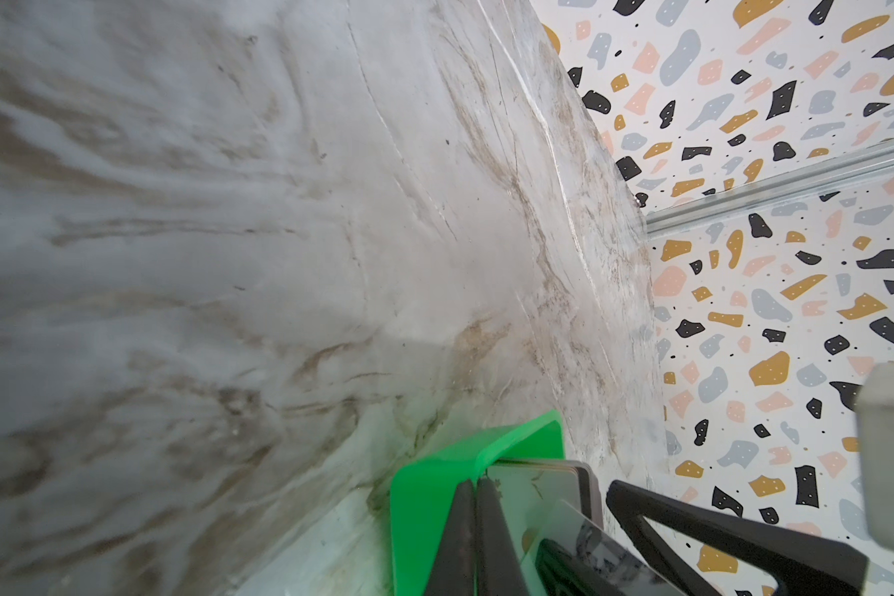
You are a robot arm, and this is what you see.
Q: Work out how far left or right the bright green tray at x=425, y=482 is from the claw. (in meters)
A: 0.017 meters left, roughly.
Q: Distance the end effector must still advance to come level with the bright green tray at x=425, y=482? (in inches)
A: Approx. 0.6 inches.
